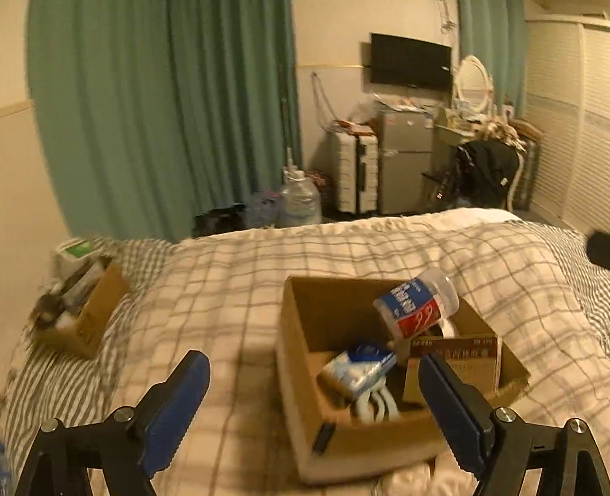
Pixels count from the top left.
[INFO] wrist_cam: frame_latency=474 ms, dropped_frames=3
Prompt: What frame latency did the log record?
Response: The log recorded a frame latency of 474 ms.

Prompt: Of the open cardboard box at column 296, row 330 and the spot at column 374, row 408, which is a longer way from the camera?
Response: the spot at column 374, row 408

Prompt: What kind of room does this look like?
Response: It looks like a bedroom, with a large bed in the foreground.

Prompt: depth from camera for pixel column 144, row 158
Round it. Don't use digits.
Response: five feet

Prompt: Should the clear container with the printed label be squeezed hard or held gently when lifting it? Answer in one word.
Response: Gently

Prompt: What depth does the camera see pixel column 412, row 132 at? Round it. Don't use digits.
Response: six feet

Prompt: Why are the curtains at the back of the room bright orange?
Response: The curtains aren't orange; they are a teal green.

